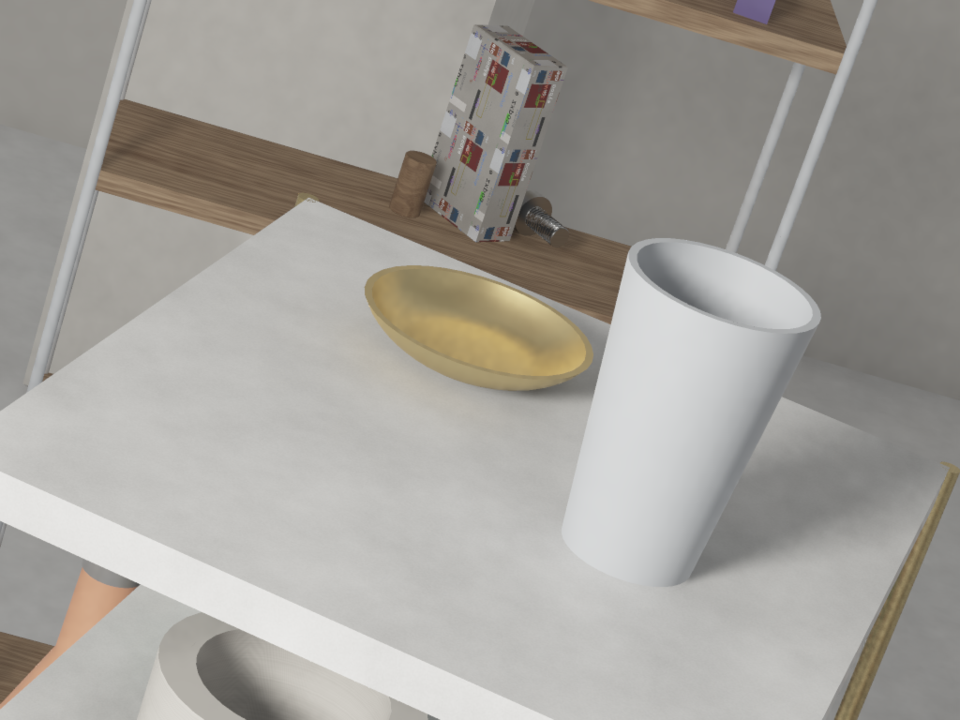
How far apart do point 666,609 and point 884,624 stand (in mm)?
239

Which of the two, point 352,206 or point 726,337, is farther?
point 352,206

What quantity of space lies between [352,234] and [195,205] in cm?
124.0

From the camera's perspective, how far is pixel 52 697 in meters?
1.169

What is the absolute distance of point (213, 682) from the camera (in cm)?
116.7

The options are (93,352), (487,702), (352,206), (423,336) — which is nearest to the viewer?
(487,702)

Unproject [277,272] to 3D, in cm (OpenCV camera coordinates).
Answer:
(-7.9, -3.4, 119.1)

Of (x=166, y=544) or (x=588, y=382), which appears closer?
(x=166, y=544)

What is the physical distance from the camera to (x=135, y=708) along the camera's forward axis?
3.872 feet

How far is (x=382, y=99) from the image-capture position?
12.212ft

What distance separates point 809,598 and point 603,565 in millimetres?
82

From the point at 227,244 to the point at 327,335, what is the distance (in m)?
2.699

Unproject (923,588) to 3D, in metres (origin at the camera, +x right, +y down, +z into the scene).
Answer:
(0.623, 0.320, 4.257)

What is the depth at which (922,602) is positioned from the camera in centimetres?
421.4

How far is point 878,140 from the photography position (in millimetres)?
4773

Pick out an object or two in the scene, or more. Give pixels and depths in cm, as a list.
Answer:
- bowl (476, 328): 119.0 cm

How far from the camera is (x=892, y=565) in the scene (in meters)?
1.119

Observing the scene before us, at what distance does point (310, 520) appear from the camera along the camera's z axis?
1010mm
